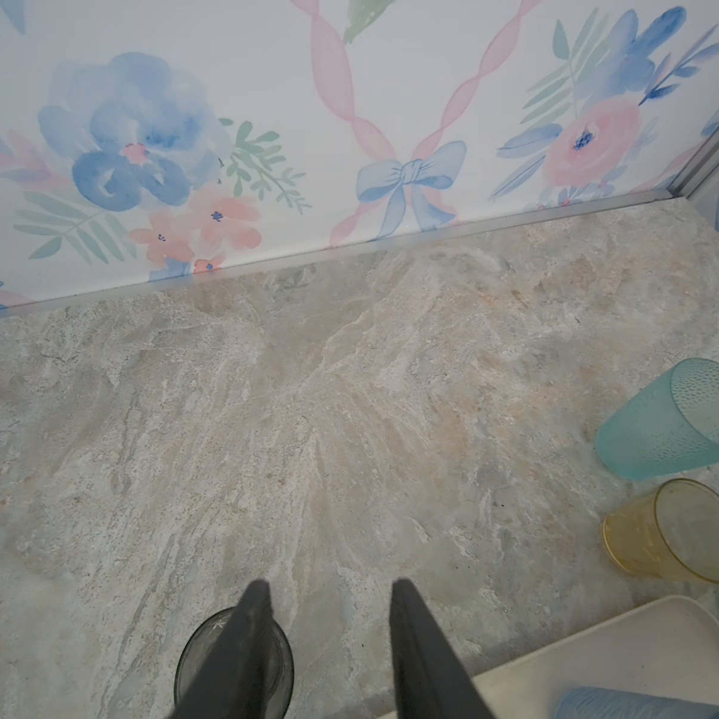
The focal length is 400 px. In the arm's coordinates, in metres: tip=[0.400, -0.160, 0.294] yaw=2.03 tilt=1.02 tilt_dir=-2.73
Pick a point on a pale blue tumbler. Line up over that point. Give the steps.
Pale blue tumbler: pixel (673, 408)
Going straight down, the gripper lands at: (311, 618)
Error right in the picture: about 0.291 m
Error up in the picture: about 0.135 m
Picture right, in the arm's axes = (cos(yaw), sin(yaw)) = (cos(2.03), sin(2.03)) = (-0.443, 0.896)
Picture up, in the arm's axes = (-sin(yaw), cos(yaw)) = (-0.896, -0.443)
Move = error right * picture right + error up * picture up = 0.291 * (-0.443, 0.896) + 0.135 * (-0.896, -0.443) = (-0.250, 0.201) m
Target = tip + move = (0.400, -0.160) + (-0.250, 0.201) = (0.150, 0.041) m
Length of the move = sqrt((-0.250)^2 + 0.201^2) = 0.321 m
Lined up before the move (within 0.02 m)? 0.321 >= 0.02, so no
